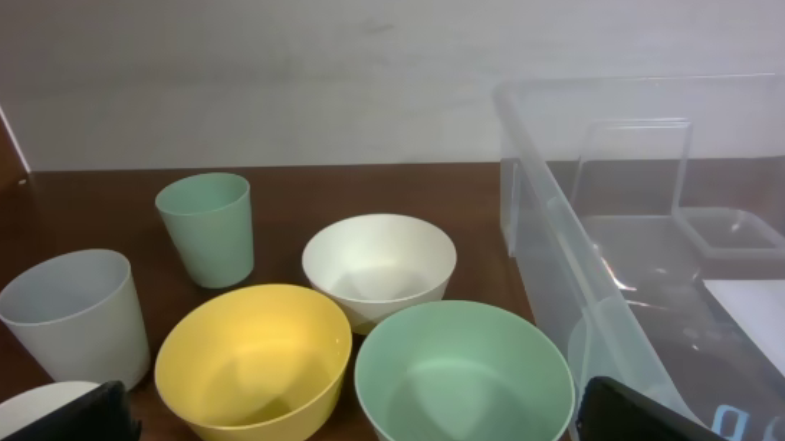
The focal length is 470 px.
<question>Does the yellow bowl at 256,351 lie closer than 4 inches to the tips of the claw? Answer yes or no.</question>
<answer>No</answer>
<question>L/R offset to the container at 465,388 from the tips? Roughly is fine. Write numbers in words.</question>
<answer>Right three inches</answer>
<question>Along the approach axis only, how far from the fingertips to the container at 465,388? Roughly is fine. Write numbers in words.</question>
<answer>Six inches</answer>
